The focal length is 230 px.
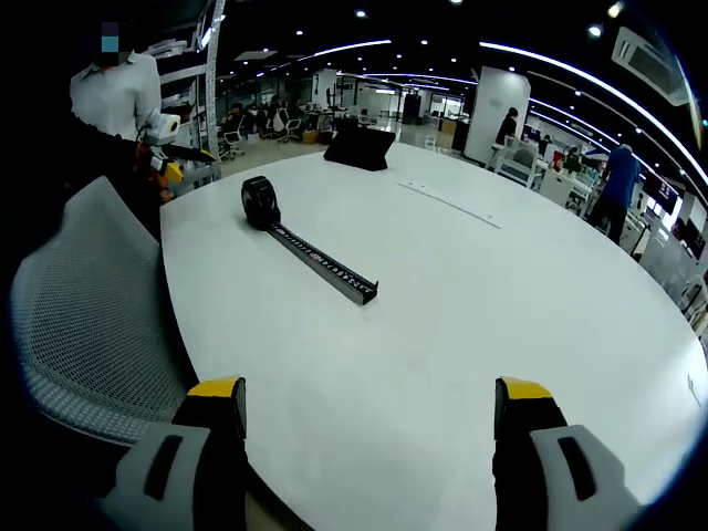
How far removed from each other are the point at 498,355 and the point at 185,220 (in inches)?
25.17

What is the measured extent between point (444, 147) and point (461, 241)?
5918 mm

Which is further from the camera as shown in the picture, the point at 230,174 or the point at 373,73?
the point at 373,73

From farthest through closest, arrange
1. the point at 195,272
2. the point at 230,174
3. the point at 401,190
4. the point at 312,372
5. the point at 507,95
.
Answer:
the point at 507,95 → the point at 230,174 → the point at 401,190 → the point at 195,272 → the point at 312,372

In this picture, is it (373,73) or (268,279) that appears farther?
(373,73)

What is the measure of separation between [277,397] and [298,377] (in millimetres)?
29

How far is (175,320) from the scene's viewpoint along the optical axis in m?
0.242

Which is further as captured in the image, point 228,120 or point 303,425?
point 228,120

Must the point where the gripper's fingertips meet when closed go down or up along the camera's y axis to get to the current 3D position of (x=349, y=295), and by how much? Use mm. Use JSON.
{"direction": "up", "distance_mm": 32}

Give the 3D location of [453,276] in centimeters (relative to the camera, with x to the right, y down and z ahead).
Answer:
(13.4, 0.6, 33.2)

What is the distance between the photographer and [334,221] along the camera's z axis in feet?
1.394

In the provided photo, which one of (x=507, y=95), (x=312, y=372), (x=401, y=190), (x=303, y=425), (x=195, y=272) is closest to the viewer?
(x=303, y=425)

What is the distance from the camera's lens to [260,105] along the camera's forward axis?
14.790 feet

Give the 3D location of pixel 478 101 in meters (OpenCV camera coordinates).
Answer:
(2.704, -3.991, 3.912)

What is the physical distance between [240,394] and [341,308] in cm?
20.1

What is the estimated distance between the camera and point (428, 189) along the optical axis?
59.6cm

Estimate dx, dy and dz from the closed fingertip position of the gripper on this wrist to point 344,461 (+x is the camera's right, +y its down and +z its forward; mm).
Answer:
(-19, 95, 21)

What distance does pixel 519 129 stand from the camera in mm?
3712

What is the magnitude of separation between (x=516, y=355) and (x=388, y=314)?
0.170 meters

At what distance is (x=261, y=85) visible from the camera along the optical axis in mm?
4248

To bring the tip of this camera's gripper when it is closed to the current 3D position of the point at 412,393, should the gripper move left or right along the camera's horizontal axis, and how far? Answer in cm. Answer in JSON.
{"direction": "right", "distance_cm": 4.3}

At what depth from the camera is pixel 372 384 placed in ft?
0.674

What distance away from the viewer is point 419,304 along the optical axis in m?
0.286

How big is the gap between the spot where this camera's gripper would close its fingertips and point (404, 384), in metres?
0.100

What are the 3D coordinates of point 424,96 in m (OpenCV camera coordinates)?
(1.737, -4.952, 5.123)

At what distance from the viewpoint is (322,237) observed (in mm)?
384

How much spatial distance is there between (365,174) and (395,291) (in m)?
0.471
